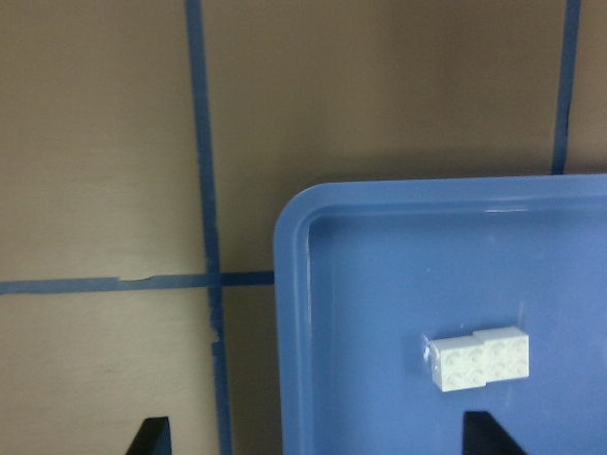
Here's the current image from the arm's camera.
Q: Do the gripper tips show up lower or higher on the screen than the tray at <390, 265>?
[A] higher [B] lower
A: B
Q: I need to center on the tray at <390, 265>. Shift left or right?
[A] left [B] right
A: B
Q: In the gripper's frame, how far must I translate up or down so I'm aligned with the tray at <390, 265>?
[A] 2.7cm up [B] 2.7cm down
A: A
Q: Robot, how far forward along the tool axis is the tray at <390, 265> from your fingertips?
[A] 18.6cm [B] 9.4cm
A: A
